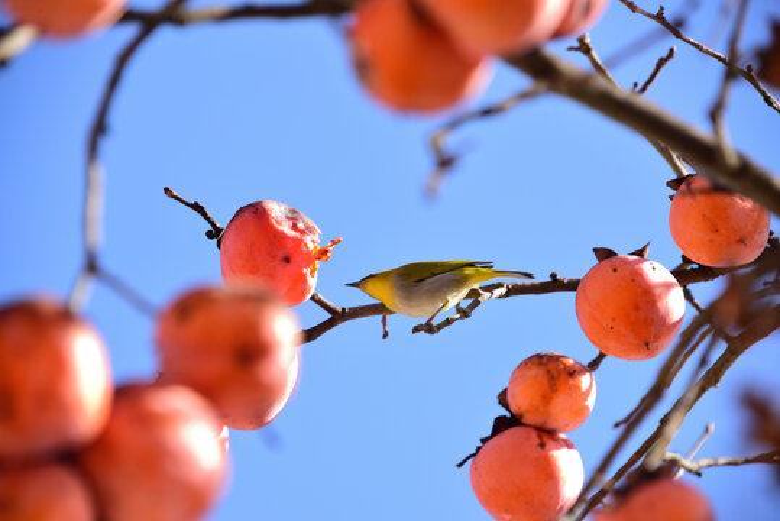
How wide does the small bird located at <430, 285> measure?
Answer: 0.034 m
How long is the small bird located at <430, 285> please?
Answer: 0.105 m
